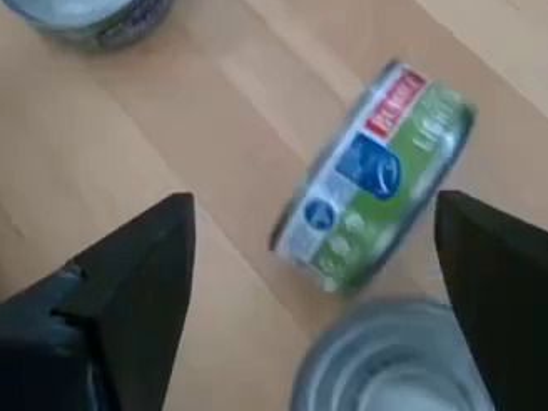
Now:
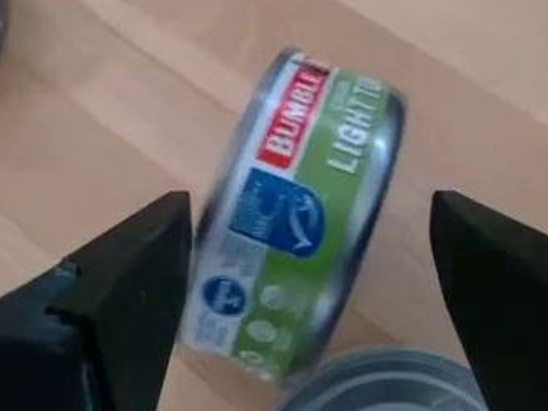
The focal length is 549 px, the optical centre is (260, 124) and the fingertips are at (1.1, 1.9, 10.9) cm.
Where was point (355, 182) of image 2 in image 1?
[425, 162]
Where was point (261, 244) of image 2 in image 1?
[354, 185]
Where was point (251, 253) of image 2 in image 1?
[346, 189]
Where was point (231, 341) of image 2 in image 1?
[314, 251]
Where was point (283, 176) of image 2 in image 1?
[379, 142]
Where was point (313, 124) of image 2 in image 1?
[406, 114]
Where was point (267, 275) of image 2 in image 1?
[353, 206]
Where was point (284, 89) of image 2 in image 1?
[392, 85]
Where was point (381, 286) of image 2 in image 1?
[420, 256]
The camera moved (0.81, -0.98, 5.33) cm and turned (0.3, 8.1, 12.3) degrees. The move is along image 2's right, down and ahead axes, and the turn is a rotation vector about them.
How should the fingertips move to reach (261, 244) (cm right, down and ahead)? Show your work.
In image 1: (354, 185)
Lens distortion: small
Without the rotation = (354, 185) rotated by (-0.3, -8.1, -12.3) degrees = (287, 174)
Shift in y = 174 - 244 = -70 px
Pixels from centre = 174 - 124 = 50 px
Depth = (focal length × move down - pixels from centre × move ahead) / shift = (549 × (-0.98) - 50 × 5.33) / (-70) = (-538.02 - 266.5) / (-70) = -804.52 / (-70) = 11.5 cm
Right of the camera = (x - centre x) × depth / focal length = (261 - 260) × 11.5 / 549 = 0.0 cm
Down from the camera = (y - centre y) × depth / focal length = (244 - 124) × 11.5 / 549 = 2.5 cm
From the fingertips = (right, down, depth) - fingertips = (0.0, 2.5, 11.5) - (1.1, 1.9, 10.9) = (-1.1, 0.6, 0.6) cm
Between the fingers? yes
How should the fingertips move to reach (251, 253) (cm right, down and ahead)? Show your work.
In image 1: (346, 189)
Lens distortion: small
Without the rotation = (346, 189) rotated by (-0.3, -8.1, -12.3) degrees = (280, 180)
Shift in y = 180 - 253 = -73 px
Pixels from centre = 180 - 124 = 56 px
Depth = (focal length × move down - pixels from centre × move ahead) / shift = (549 × (-0.98) - 56 × 5.33) / (-73) = (-538.02 - 298.48) / (-73) = -836.5 / (-73) = 11.5 cm
Right of the camera = (x - centre x) × depth / focal length = (251 - 260) × 11.5 / 549 = -0.2 cm
Down from the camera = (y - centre y) × depth / focal length = (253 - 124) × 11.5 / 549 = 2.7 cm
From the fingertips = (right, down, depth) - fingertips = (-0.2, 2.7, 11.5) - (1.1, 1.9, 10.9) = (-1.3, 0.8, 0.6) cm
Between the fingers? maybe
